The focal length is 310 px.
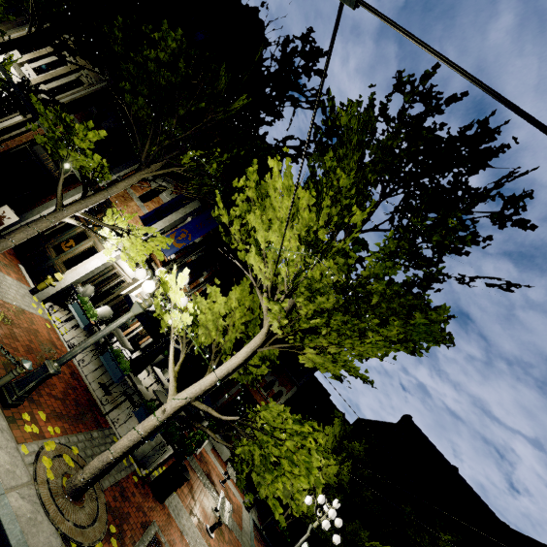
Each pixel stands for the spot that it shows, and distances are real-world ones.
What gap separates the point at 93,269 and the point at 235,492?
14.8m

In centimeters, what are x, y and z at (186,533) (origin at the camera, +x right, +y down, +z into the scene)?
(-231, 692, 854)

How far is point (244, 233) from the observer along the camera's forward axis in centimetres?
720

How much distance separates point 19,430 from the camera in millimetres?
5272

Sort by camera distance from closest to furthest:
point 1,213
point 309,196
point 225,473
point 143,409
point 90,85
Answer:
1. point 309,196
2. point 143,409
3. point 1,213
4. point 90,85
5. point 225,473

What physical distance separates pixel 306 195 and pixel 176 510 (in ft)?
30.6

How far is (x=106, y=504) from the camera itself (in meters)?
6.08

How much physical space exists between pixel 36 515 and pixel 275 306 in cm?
446

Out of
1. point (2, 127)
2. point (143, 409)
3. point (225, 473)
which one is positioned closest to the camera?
point (143, 409)

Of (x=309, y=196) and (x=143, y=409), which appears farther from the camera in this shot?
(x=143, y=409)

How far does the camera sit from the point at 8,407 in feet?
17.4

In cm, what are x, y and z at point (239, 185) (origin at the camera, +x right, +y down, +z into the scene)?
(-74, -192, 668)

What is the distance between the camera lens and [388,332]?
5.07m

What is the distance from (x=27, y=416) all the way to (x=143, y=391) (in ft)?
28.4

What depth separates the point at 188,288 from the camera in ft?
51.7

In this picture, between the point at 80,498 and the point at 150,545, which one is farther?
the point at 150,545

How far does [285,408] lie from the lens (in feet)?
16.4

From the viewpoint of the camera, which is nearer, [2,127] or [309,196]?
[309,196]

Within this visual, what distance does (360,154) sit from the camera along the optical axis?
17.8ft

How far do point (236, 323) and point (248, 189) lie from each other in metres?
2.90

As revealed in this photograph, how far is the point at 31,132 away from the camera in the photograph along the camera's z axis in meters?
12.1

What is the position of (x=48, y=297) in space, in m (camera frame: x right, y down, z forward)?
(-7.05, 0.73, 9.65)

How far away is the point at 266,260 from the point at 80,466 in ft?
17.6
